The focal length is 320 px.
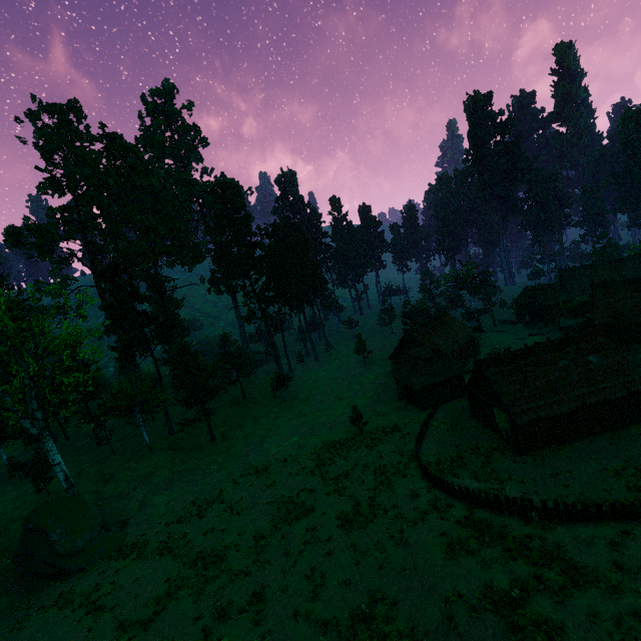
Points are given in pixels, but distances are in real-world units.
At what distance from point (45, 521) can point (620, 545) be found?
40981mm

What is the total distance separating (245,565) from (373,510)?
32.5 feet

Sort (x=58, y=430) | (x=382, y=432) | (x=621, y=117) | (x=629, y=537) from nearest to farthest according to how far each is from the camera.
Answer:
(x=629, y=537), (x=382, y=432), (x=58, y=430), (x=621, y=117)

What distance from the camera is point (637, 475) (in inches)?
907

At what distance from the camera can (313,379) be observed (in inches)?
2328

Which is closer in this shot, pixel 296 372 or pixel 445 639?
pixel 445 639

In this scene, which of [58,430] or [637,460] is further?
[58,430]

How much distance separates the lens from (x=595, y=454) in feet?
85.7

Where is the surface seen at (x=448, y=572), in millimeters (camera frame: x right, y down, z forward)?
(6836, 13484, 17156)

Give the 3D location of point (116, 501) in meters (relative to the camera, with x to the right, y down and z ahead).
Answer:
(-21.28, 18.88, 33.47)

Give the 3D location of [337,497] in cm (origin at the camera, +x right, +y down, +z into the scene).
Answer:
(142, 1519, 2753)

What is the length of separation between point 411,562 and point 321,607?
576 centimetres

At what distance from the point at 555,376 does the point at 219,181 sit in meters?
51.6

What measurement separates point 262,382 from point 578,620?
50.0 metres

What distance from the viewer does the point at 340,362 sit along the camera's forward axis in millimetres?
67375

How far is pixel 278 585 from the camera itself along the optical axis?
66.8ft

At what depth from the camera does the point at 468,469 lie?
2845cm

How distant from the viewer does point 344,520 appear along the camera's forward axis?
969 inches

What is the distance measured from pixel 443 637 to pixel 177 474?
104 ft

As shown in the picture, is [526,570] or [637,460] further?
[637,460]

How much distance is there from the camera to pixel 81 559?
26.8 m

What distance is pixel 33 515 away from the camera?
28.0 m

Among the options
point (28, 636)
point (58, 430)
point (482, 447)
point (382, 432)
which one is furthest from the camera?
point (58, 430)
